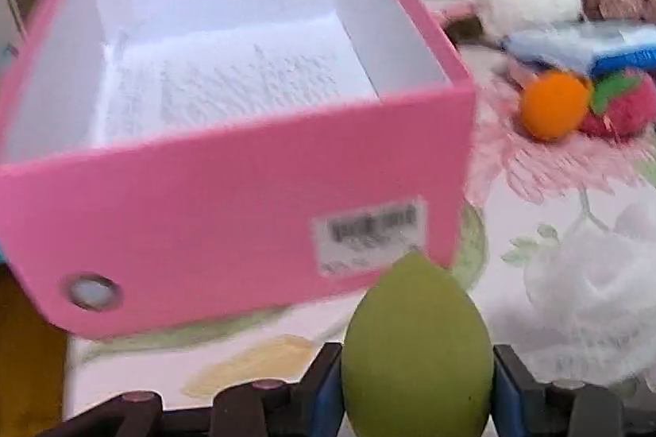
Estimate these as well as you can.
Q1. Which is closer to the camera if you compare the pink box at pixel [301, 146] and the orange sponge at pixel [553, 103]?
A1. the pink box

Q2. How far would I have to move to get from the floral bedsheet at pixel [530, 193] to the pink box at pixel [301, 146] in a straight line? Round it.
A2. about 6 inches

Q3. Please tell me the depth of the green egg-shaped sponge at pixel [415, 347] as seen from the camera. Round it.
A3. about 5 inches

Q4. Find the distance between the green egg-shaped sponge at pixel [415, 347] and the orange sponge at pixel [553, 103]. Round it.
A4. about 10 inches

